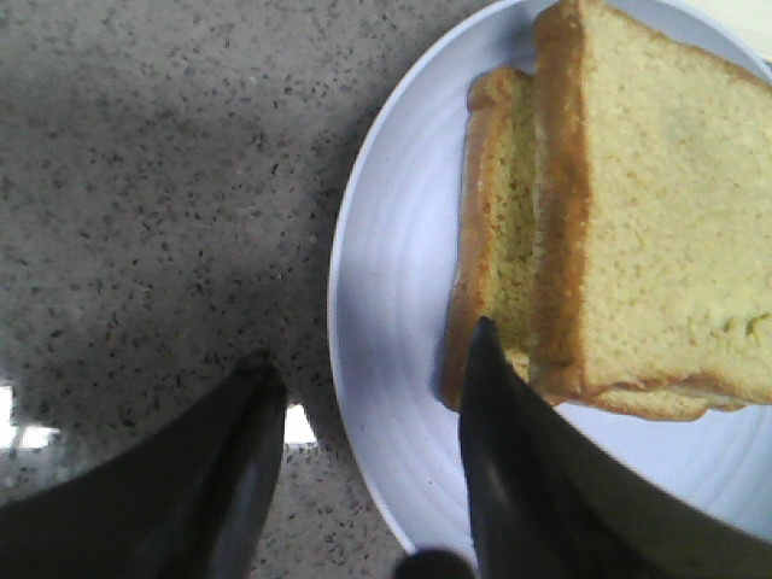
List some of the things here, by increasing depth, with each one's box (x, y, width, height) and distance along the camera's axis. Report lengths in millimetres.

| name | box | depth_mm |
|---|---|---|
| toasted bread slice | [531, 0, 241, 404] | 167 |
| toasted bread slice | [443, 68, 293, 352] | 198 |
| white plate | [328, 0, 444, 557] | 203 |

